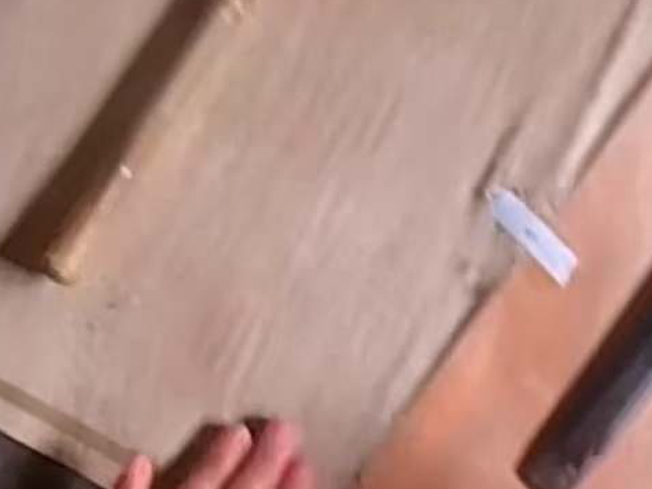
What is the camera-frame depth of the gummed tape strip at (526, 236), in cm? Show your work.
Edges: (488, 192), (572, 275)
Real span parallel to the image plane: about 4.9 cm
Span in the image = sqrt((572 - 488)^2 + (275 - 192)^2) = 118 px
Focal length: about 1090 px
Distance = focal length * real span / span in the image = 1090 * 4.9 / 118 = 45.3 cm
